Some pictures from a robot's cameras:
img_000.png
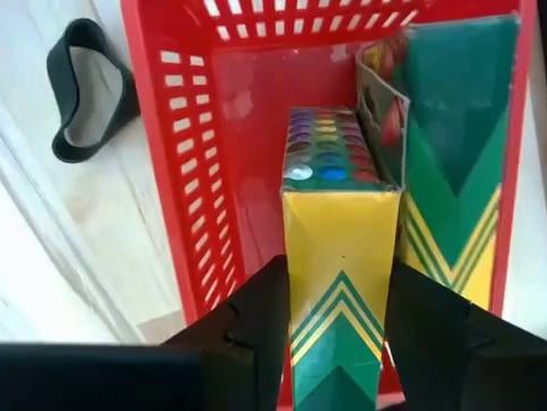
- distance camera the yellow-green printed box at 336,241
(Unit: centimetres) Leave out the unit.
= 8.3
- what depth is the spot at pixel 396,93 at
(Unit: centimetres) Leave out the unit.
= 8.8
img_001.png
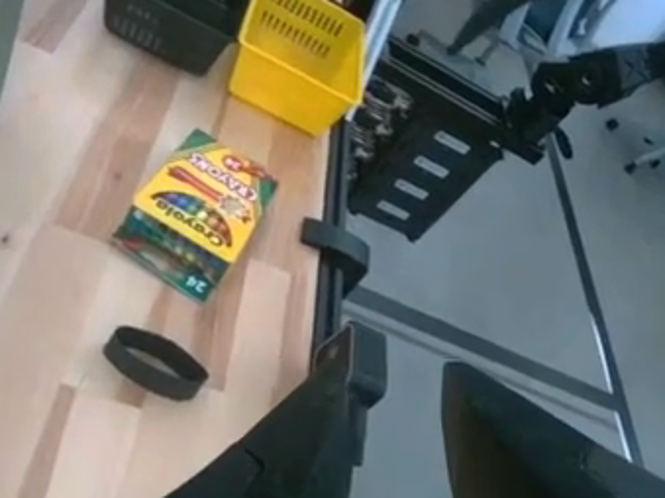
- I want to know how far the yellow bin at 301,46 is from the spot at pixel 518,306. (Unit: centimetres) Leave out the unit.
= 166.9
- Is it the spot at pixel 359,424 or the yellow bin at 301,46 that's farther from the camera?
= yellow bin at 301,46
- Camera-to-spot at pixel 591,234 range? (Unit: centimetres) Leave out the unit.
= 274.3
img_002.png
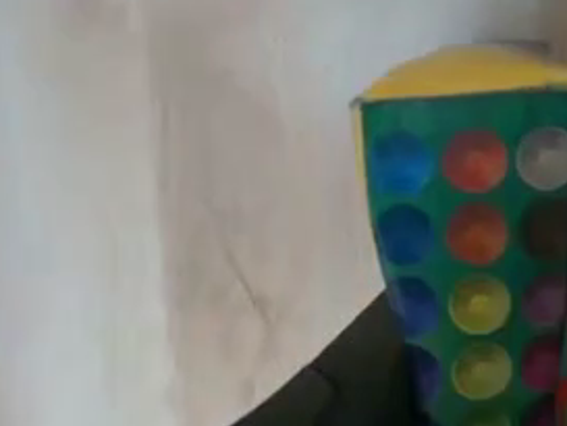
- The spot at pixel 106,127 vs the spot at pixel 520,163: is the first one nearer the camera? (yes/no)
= no
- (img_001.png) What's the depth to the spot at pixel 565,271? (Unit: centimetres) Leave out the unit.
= 244.2
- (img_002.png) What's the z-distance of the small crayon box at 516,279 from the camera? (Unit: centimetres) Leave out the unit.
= 7.2
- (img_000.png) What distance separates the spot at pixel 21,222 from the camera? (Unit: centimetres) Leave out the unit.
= 18.0
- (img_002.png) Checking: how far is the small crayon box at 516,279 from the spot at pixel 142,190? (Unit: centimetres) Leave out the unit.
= 14.5
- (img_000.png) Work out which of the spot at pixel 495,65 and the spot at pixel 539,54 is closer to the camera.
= spot at pixel 495,65
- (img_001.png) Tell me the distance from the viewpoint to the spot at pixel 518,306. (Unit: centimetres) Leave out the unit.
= 212.9
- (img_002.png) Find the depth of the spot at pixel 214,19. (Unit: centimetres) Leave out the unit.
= 18.4
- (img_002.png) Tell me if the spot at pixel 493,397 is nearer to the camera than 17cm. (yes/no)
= yes
